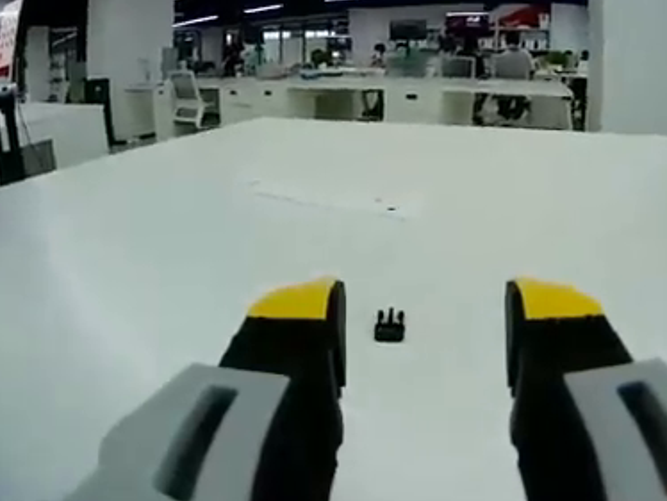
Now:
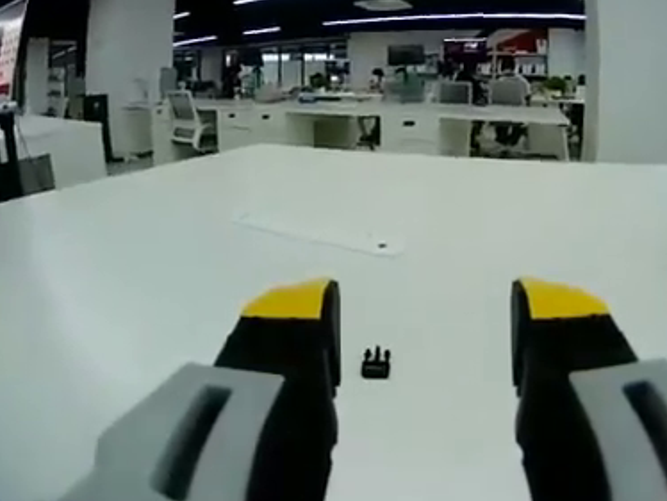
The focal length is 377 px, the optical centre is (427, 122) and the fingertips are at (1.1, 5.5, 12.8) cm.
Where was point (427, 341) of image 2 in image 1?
[437, 306]
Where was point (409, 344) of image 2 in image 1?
[423, 306]
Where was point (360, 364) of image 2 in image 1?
[372, 326]
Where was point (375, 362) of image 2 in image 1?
[388, 325]
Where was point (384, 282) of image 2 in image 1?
[394, 247]
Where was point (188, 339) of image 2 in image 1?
[197, 314]
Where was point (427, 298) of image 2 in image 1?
[439, 260]
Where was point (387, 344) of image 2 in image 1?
[401, 306]
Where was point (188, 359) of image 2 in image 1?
[193, 359]
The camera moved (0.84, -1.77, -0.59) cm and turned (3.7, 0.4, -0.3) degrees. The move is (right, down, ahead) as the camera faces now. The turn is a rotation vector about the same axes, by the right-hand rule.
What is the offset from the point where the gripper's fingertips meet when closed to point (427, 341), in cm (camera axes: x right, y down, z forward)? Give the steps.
In image 1: (437, 306)
Lens distortion: too large to triangulate
Depth by eye ~ 26.4 cm
Right of the camera ~ 0.0 cm
Down from the camera ~ 17.4 cm
From the fingertips = (right, down, depth) - fingertips = (0.0, 17.4, 26.4) - (1.1, 5.5, 12.8) = (-1.1, 11.9, 13.6) cm
Is that point where the fingertips would close? no
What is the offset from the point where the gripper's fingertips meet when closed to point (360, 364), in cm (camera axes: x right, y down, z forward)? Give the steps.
In image 1: (372, 326)
Lens distortion: too large to triangulate
Depth by eye ~ 23.1 cm
Right of the camera ~ -4.9 cm
Down from the camera ~ 17.7 cm
From the fingertips = (right, down, depth) - fingertips = (-4.9, 17.7, 23.1) - (1.1, 5.5, 12.8) = (-6.0, 12.2, 10.3) cm
Is that point where the fingertips would close? no
